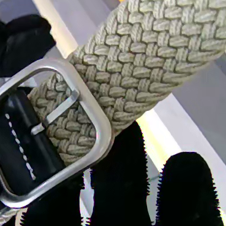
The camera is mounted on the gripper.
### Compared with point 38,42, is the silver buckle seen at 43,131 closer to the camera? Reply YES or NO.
YES

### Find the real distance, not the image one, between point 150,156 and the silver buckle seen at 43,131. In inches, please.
Approx. 13.7 inches

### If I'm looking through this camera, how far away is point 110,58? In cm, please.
Approx. 10.7 centimetres

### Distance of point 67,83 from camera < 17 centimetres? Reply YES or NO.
YES

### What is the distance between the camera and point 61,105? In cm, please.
Approx. 10.5 centimetres

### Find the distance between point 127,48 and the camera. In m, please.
Approx. 0.107 metres

